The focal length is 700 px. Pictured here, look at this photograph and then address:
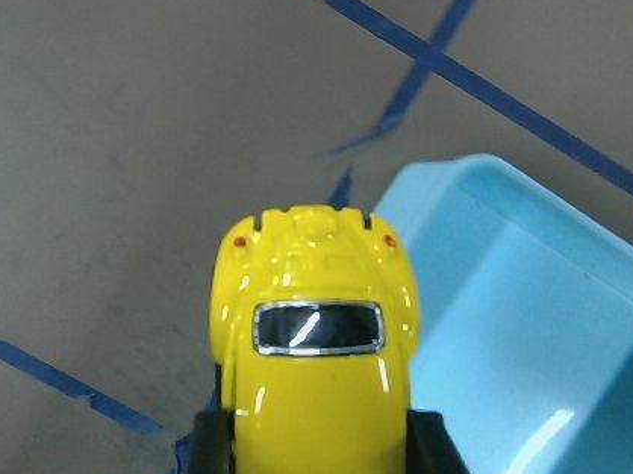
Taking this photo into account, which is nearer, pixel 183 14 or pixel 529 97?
pixel 183 14

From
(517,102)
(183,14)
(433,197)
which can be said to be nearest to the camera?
(433,197)

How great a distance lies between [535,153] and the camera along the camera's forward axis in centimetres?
35.9

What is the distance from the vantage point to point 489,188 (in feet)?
1.105

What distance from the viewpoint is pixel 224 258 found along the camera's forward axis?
0.533ft

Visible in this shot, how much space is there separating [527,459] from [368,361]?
10.97 inches

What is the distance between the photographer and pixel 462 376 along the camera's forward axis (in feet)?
1.240

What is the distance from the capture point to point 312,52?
339 millimetres

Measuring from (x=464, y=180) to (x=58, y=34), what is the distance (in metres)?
0.211

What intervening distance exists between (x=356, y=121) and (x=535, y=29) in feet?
0.322

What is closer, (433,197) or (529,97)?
(433,197)

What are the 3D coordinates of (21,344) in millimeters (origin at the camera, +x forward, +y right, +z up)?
(357, -152, -56)

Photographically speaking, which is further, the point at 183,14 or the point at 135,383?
the point at 135,383

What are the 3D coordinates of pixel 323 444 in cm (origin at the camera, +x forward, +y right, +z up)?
(14.6, 0.1, -4.2)

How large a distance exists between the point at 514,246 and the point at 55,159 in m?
0.236

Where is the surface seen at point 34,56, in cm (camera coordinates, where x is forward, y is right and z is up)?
(32.8, -13.7, 8.8)

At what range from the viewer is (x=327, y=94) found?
344mm

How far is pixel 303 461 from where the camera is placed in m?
0.146

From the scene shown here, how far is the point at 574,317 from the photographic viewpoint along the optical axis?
37.7 centimetres

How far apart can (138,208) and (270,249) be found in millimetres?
204

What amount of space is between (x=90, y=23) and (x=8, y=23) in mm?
39

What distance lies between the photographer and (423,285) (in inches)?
14.43

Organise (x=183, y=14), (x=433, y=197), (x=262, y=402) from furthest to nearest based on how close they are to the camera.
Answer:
(x=183, y=14) > (x=433, y=197) > (x=262, y=402)
